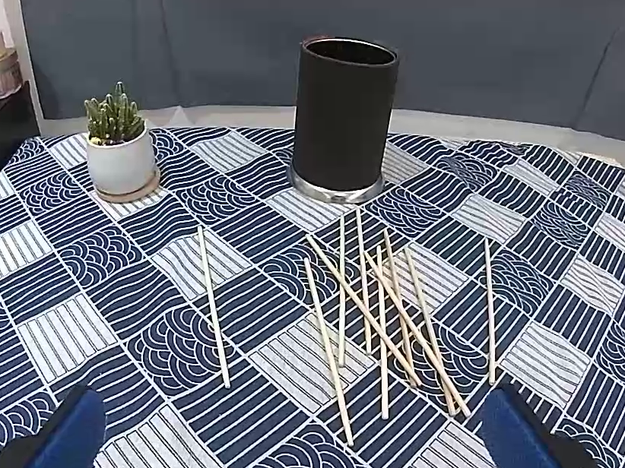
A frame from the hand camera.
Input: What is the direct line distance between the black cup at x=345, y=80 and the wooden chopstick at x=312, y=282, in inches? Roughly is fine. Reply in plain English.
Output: My estimate is 8 inches.
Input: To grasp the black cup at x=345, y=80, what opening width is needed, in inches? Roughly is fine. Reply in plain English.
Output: About 4 inches across.
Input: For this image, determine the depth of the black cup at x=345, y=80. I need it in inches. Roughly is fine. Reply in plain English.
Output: It's roughly 17 inches from the lens.
